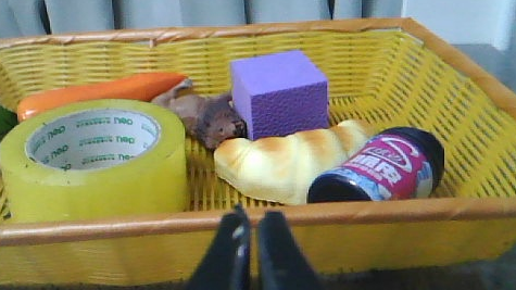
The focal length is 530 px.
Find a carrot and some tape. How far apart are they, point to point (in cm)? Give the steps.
Carrot: pixel (141, 86), depth ≈ 44.5 cm
Tape: pixel (98, 159), depth ≈ 37.9 cm
Difference in the image plane ≈ 5.7 cm
Depth difference = 44.5 - 37.9 = 6.6 cm
Distance = sqrt(difference in the image plane^2 + depth difference^2) = sqrt(5.7^2 + 6.6^2) = 8.7 cm
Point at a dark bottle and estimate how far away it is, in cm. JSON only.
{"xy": [400, 164], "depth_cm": 30.0}
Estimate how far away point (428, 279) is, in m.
0.29
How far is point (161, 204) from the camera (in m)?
0.31
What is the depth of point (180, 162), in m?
0.32
